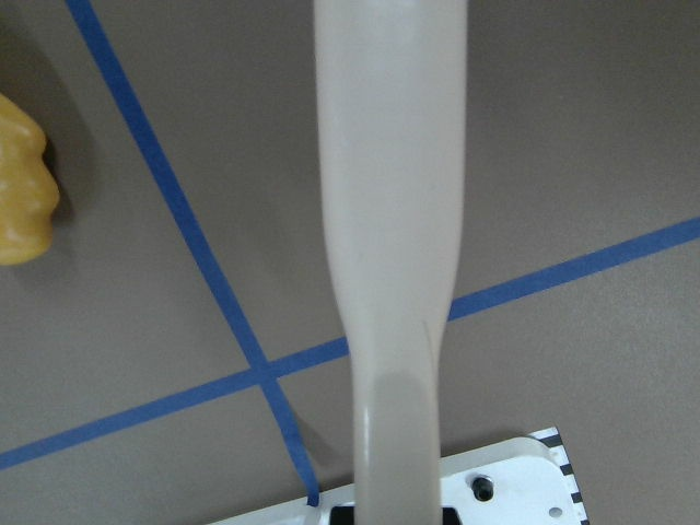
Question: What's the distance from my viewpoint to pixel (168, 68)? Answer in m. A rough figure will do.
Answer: 0.22

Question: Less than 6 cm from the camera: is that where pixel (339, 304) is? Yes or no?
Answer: no

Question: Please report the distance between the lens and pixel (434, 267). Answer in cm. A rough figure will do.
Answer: 12

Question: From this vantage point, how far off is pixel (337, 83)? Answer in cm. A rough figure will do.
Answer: 12

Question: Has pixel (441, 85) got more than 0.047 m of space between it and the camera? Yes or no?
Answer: yes

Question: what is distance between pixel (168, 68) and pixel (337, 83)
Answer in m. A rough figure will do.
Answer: 0.14

